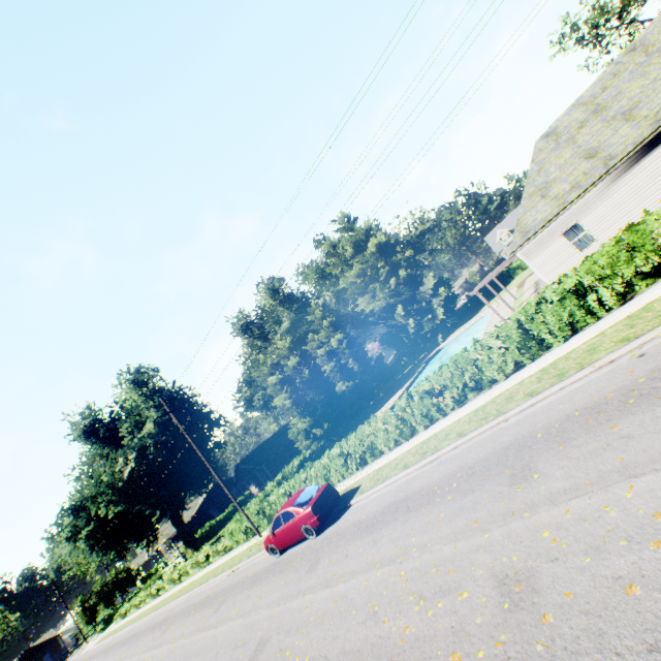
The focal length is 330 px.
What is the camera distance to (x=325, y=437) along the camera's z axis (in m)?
35.2

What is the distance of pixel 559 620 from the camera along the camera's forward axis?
3982 mm

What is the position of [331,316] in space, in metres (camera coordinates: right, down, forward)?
(0.07, -2.01, 47.56)

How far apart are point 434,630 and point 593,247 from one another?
19.7m

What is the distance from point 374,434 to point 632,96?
856 inches

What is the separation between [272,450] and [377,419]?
98.0 feet

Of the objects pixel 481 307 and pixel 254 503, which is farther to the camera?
pixel 481 307

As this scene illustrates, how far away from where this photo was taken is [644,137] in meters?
15.4

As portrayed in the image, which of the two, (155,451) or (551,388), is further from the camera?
(155,451)

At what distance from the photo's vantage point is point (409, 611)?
19.6 feet

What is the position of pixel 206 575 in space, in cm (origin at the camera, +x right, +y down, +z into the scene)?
(-950, 1872, 2522)

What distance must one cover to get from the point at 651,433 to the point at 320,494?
461 inches

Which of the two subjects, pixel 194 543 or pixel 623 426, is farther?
pixel 194 543

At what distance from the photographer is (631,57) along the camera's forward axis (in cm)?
1806

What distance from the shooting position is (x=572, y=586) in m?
4.21

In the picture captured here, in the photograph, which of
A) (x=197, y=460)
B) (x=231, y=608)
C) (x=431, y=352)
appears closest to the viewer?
(x=231, y=608)

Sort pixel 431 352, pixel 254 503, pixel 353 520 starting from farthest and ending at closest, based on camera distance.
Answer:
pixel 431 352, pixel 254 503, pixel 353 520

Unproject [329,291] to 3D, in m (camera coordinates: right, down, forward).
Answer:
(-0.11, -8.41, 71.75)

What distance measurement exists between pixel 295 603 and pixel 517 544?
7.47 metres

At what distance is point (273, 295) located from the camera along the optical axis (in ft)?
175

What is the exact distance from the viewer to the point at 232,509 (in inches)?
2181

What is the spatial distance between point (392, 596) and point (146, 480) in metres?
40.5

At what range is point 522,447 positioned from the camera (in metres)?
7.88
